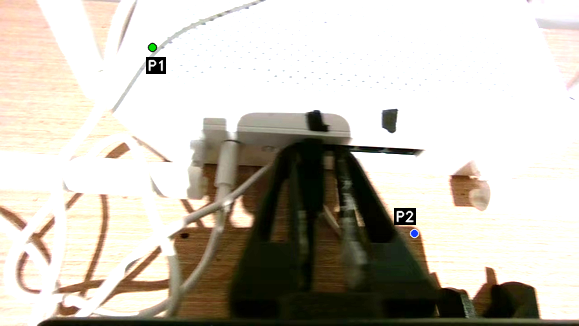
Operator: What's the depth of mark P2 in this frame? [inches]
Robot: 5.5 in
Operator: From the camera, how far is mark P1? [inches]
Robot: 5.0 in
